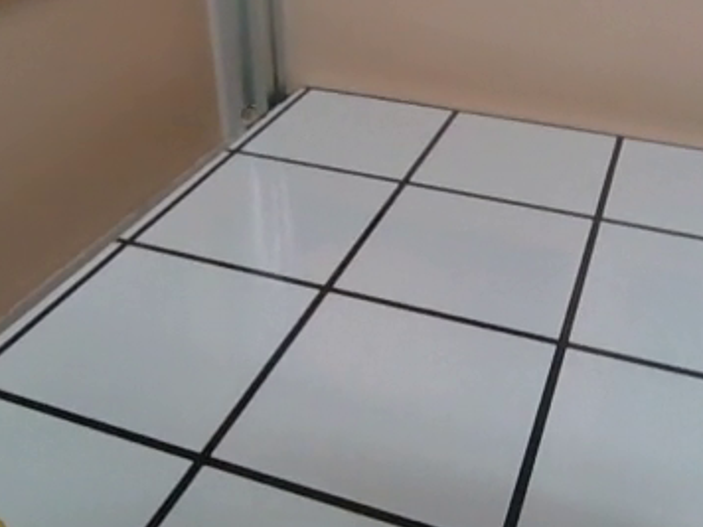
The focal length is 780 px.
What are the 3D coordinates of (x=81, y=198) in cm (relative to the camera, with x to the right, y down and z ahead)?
(-14.0, -3.4, 41.3)

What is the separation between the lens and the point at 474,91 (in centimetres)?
49.8

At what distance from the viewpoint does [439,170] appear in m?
0.416

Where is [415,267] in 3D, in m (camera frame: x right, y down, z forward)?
(0.028, 0.002, 0.342)

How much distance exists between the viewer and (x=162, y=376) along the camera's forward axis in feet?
0.938

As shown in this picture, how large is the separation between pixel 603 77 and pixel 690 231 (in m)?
0.140

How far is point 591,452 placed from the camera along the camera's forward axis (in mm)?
251

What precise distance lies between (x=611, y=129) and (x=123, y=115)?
0.941 feet

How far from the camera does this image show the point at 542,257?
0.346 meters

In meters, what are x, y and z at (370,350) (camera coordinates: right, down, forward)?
(0.007, 0.033, 0.296)

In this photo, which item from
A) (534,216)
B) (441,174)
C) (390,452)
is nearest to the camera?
(390,452)

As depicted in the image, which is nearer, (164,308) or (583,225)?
(164,308)

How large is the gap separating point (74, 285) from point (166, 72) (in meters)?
0.172

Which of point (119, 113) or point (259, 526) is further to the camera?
point (119, 113)

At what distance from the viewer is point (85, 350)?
0.983 feet

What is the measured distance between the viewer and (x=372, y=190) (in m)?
0.399

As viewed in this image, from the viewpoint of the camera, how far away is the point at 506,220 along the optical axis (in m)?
0.374

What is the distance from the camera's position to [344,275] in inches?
13.27

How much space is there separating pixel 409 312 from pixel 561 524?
0.111 meters

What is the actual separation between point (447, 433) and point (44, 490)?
12.8 centimetres

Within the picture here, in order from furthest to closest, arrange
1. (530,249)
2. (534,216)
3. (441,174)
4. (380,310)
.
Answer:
(441,174), (534,216), (530,249), (380,310)

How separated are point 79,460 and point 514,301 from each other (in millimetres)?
175

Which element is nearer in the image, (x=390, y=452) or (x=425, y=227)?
(x=390, y=452)
